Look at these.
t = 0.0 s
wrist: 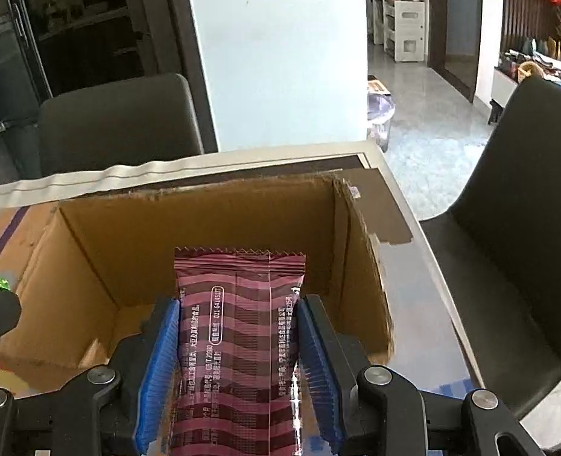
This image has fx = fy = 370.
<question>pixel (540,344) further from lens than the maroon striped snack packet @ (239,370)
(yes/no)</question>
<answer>Yes.</answer>
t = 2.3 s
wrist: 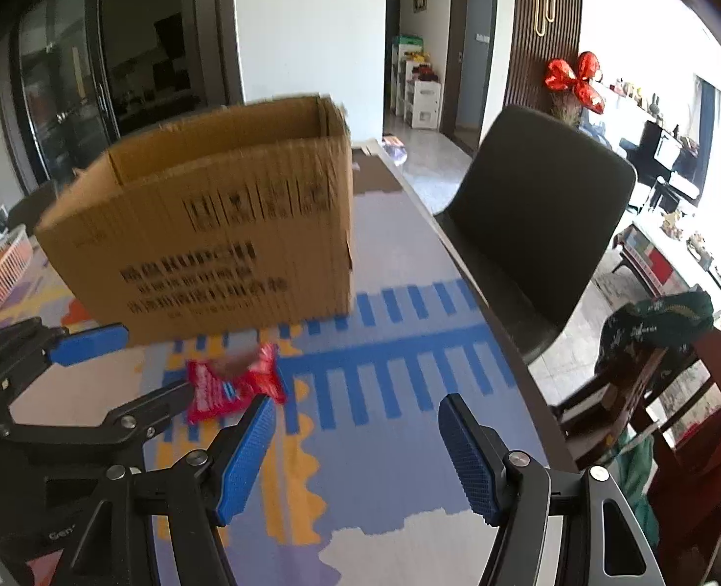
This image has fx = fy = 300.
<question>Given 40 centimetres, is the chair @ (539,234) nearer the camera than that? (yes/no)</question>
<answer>No.</answer>
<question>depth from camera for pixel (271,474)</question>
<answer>Around 16.1 centimetres.</answer>
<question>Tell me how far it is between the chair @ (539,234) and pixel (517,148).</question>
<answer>Around 19.8 centimetres.</answer>
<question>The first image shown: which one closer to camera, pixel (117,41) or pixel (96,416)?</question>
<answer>Pixel (96,416).</answer>
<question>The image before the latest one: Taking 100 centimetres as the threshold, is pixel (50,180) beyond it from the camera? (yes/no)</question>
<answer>No.</answer>
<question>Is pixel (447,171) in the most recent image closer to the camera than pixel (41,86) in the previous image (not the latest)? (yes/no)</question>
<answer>No.</answer>
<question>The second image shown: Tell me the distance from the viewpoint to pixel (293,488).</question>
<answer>Around 15.5 centimetres.</answer>
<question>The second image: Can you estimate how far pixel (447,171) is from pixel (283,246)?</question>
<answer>Around 242.0 centimetres.</answer>
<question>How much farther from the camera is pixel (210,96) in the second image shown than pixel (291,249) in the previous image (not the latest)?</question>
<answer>80.6 centimetres.</answer>
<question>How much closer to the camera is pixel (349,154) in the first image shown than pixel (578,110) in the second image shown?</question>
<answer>101.6 centimetres.</answer>
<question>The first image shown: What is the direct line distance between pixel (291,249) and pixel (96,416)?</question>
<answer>Around 25.7 centimetres.</answer>
